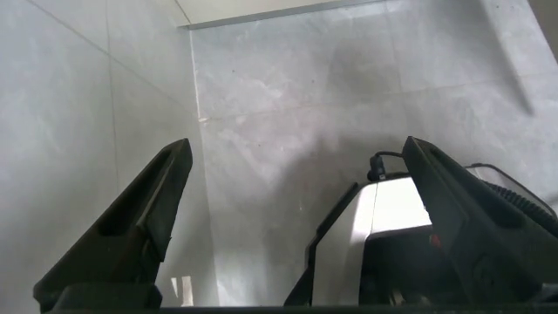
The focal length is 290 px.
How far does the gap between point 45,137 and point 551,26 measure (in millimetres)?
948

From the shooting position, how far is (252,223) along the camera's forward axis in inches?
30.11

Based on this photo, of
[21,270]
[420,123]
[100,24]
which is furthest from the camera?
[420,123]

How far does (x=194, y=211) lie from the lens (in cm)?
68.7

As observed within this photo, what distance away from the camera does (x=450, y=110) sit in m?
0.755

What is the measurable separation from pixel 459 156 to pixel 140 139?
2.477ft

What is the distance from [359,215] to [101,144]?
423 millimetres

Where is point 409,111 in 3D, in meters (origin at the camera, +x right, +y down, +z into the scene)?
(0.358, -0.128, 0.762)

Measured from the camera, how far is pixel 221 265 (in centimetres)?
76.1

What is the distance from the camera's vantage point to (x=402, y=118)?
762mm

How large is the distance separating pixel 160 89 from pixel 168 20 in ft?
0.606

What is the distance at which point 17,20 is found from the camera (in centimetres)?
28.5

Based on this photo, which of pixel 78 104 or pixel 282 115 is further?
pixel 282 115

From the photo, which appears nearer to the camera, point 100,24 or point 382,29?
point 100,24

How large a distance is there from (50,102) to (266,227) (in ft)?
1.828

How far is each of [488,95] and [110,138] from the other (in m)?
0.886

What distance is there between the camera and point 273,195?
2.522 feet

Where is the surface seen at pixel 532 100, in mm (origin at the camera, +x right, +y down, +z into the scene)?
(680, -154, 746)

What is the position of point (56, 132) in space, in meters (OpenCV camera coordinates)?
(-0.243, -0.030, 0.316)

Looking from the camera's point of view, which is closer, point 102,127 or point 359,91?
point 102,127

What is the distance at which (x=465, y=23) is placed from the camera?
0.777m

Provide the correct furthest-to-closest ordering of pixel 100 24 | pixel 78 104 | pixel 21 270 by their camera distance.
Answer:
pixel 100 24 > pixel 78 104 > pixel 21 270

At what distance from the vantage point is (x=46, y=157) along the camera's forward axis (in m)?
0.299
